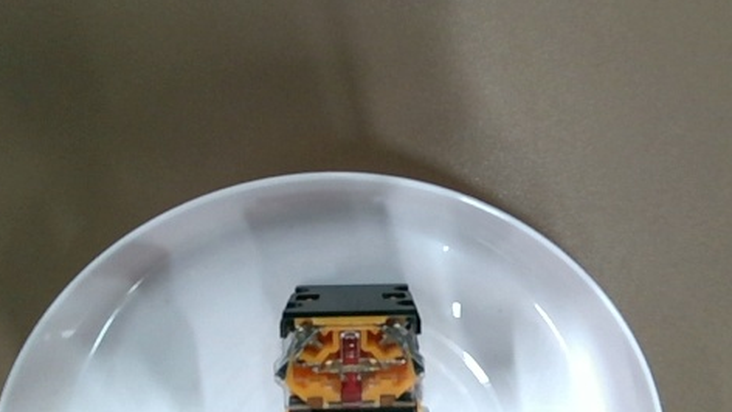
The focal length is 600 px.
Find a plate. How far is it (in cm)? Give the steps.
Position in the image: (160, 338)
Endpoints: (8, 378), (650, 378)
Size in pixels = 650 − 8 = 642 px
Physical size ≈ 17.1 cm
Depth = focal length × physical size / size in pixels = 600 × 17.1 / 642 = 16.0 cm
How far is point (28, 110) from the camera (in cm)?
15.8
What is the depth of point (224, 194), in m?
0.152
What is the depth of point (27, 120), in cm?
15.9
